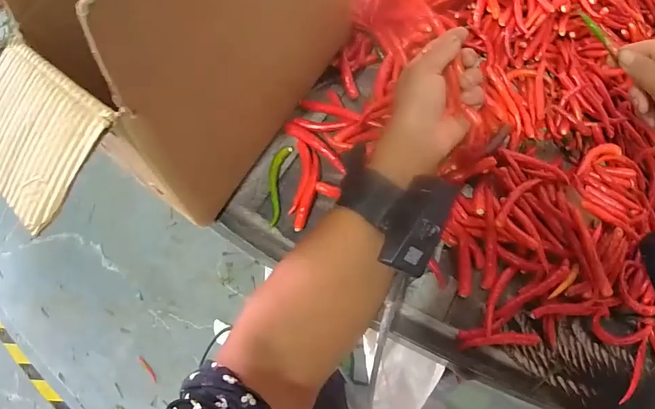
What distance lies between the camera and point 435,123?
0.327 m

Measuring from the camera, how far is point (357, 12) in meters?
0.435

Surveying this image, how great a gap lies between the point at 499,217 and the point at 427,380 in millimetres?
178

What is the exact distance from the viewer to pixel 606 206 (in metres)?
0.359

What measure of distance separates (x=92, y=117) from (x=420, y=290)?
0.917 feet

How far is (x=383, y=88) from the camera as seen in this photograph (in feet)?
1.310

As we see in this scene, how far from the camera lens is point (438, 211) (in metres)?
0.292

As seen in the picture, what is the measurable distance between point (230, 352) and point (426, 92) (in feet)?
0.812

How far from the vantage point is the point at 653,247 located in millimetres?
227

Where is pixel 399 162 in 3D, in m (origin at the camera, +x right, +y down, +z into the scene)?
(0.057, -0.033, 0.333)

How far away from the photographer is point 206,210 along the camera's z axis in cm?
34.8

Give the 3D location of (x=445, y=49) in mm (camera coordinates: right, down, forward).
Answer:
(99, -133, 334)

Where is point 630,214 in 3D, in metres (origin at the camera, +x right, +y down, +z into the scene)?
(0.304, 0.020, 0.351)

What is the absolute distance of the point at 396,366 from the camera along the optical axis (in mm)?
388

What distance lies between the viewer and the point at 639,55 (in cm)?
23.1
